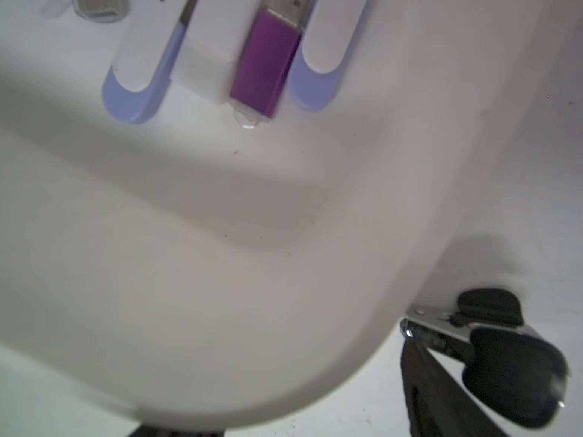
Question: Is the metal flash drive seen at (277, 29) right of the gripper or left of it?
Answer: left

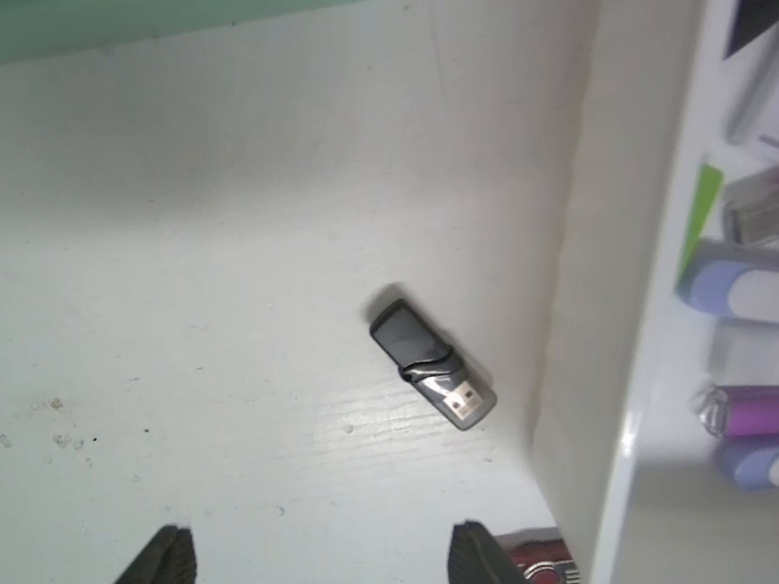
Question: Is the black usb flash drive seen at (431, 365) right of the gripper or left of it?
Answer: right

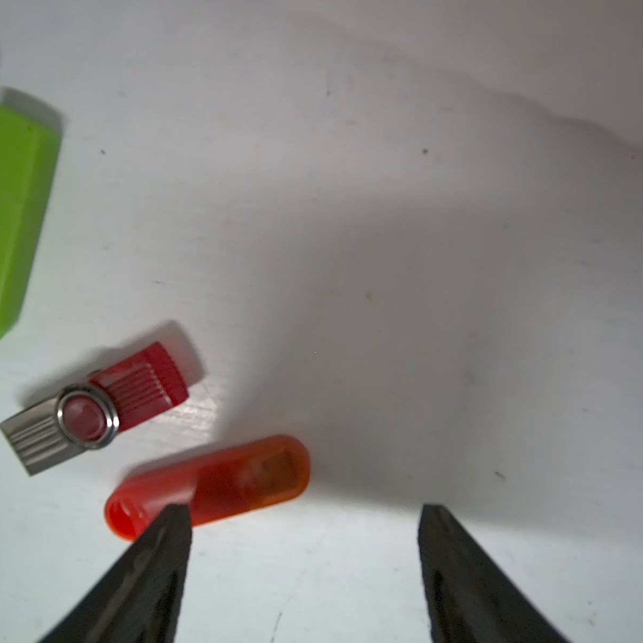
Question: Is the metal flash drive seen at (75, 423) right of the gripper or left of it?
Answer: left

